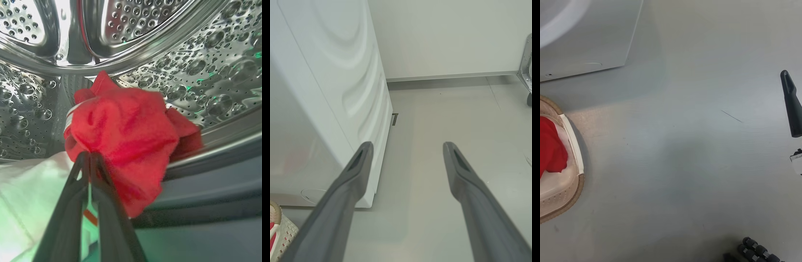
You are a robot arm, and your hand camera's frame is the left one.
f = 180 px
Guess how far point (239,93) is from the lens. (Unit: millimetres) 253 mm
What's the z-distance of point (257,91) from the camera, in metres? 0.240 m
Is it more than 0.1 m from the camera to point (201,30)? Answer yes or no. yes
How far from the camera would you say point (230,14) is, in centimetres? 27.5 cm
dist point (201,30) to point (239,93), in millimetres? 125 mm
